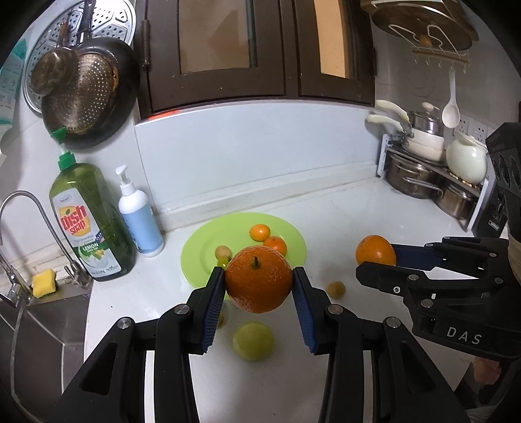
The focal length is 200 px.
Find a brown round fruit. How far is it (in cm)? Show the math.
Pixel: (257, 276)
Endpoints: (231, 260), (285, 299)
Size in pixels = √((285 − 231)² + (299 − 260)²) = 67 px
True size ≈ 3.7 cm
Distance from the camera = focal length × true size / size in pixels = 200 × 3.7 / 67 = 11.0 cm
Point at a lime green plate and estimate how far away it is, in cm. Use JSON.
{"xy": [228, 229], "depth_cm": 40.9}
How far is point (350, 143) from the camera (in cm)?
53.7
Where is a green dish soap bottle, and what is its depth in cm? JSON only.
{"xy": [93, 226], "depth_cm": 24.5}
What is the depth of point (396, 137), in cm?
54.8
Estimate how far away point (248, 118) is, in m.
0.391
